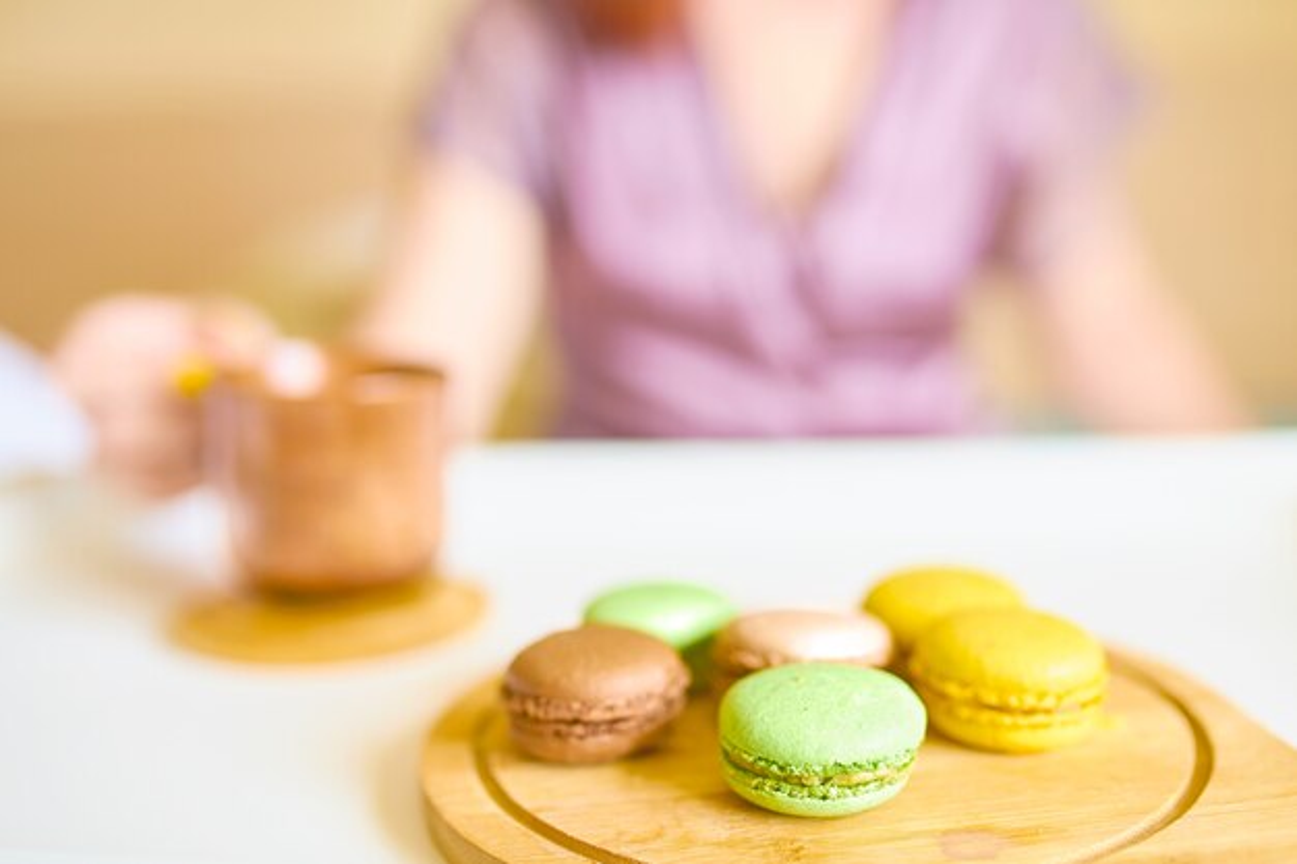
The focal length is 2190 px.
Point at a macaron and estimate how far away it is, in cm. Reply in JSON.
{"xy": [819, 738], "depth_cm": 50.3}
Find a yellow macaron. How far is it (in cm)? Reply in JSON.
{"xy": [1010, 680], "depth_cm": 53.2}
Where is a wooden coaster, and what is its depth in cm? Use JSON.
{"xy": [330, 624], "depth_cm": 66.5}
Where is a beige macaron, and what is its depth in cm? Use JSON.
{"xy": [798, 641], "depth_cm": 55.5}
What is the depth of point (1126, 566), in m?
0.730
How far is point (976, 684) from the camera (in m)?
0.537
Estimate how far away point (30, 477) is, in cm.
82.9
